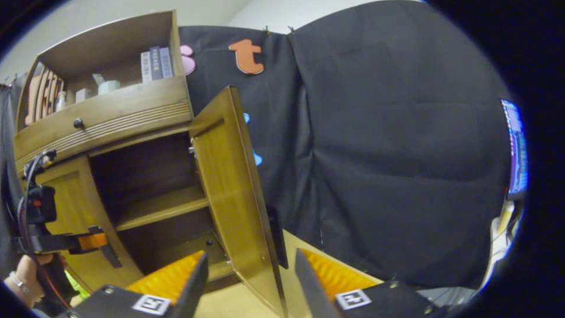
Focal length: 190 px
Operator: Pixel (278, 130) vs pixel (191, 273): is the first one nearer the camera? True or false?
Robot: false
Operator: dist pixel (265, 198) to pixel (320, 108)? Use millimeters. Leave out the unit.
Robot: 664
Operator: Estimate how far from the lens pixel (320, 108) is. Use millimeters. Leave out the unit.
Robot: 1088
Operator: Where along the depth axis is pixel (265, 198), counting from the camera? Use millimeters. Leave out the unit.
Robot: 957
Operator: Pixel (254, 38) farther than pixel (364, 266) by? Use millimeters. Leave out the unit.
Robot: 160
